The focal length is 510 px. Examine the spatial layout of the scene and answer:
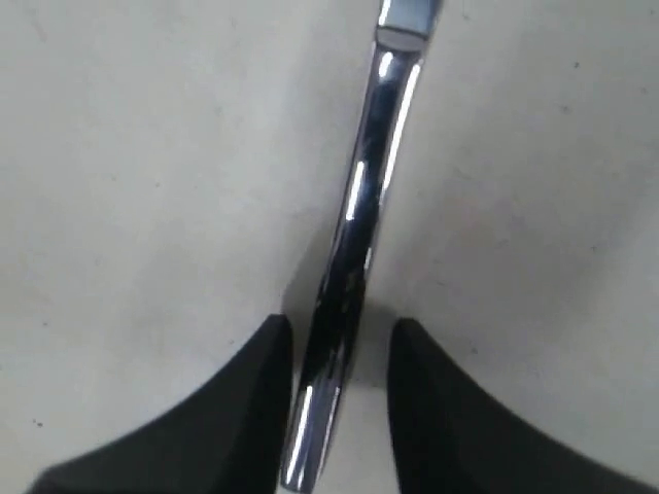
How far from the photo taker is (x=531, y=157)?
105mm

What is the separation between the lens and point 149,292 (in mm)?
125

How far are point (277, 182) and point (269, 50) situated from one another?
2.8 cm

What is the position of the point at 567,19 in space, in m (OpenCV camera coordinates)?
(0.046, -0.040, 0.099)

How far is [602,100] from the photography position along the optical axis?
0.101m

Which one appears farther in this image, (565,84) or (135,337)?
(135,337)

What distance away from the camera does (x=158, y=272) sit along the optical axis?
0.123 m

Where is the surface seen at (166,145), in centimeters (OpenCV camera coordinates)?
(-3.7, -1.9, 11.6)

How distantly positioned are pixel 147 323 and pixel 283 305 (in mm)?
35

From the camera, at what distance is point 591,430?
117 mm

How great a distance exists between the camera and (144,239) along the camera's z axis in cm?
12.2

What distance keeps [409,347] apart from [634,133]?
0.062 metres

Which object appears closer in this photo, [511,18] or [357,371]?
[511,18]

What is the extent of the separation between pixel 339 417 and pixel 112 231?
0.071 metres

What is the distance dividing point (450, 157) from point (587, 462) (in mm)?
62

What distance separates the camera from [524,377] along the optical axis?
0.381 ft

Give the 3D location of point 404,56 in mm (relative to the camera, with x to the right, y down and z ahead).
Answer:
(16, -35, 104)

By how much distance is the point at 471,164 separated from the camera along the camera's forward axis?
0.107m

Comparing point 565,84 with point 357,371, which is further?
point 357,371

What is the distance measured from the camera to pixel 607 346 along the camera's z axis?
4.40 inches
